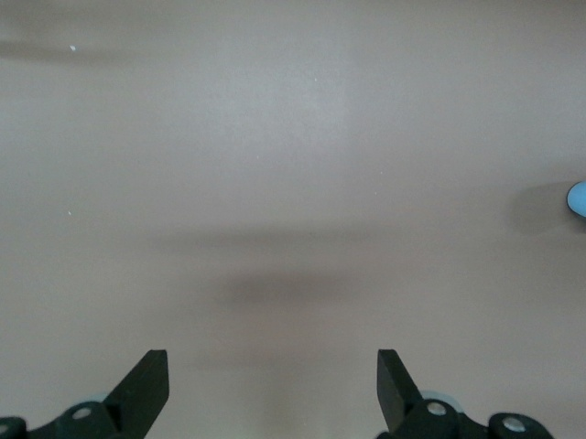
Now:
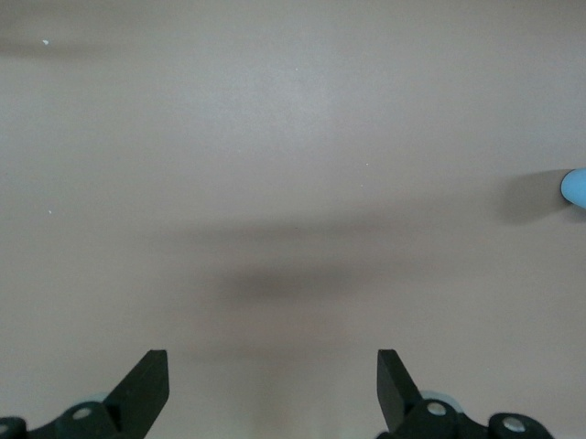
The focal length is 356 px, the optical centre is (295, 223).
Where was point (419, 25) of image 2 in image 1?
[435, 39]
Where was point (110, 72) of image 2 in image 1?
[133, 78]
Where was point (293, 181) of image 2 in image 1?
[309, 188]
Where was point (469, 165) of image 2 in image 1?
[479, 176]
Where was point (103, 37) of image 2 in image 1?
[128, 44]
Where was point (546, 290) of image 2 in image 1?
[551, 298]
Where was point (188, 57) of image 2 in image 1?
[210, 64]
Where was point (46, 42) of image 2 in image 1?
[73, 48]
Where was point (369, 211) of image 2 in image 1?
[382, 219]
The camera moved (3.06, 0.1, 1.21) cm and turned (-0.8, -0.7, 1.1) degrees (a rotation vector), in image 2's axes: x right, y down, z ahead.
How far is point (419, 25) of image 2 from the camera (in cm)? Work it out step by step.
Same point in image 1: (435, 39)
Lens distortion: small
Without the rotation = (435, 39) rotated by (0.8, 0.7, -1.1) degrees = (437, 29)
Disparity in x = 437 - 419 = 18 px
Pixels from centre = 437 - 295 = 142 px
Depth = (focal length * move right - pixels from centre * move ahead) / disparity = (356 * 3.06 - 142 * 1.21) / 18 = (1089.36 - 171.82) / 18 = 917.54 / 18 = 51.0 cm
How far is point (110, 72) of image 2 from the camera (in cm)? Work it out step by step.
Same point in image 1: (133, 78)
Lens distortion: small
Without the rotation = (133, 78) rotated by (0.8, 0.7, -1.1) degrees = (135, 76)
Disparity in x = 135 - 110 = 25 px
Pixels from centre = 135 - 295 = -160 px
Depth = (focal length * move right - pixels from centre * move ahead) / disparity = (356 * 3.06 - (-160) * 1.21) / 25 = (1089.36 - (-193.6)) / 25 = 1282.96 / 25 = 51.3 cm
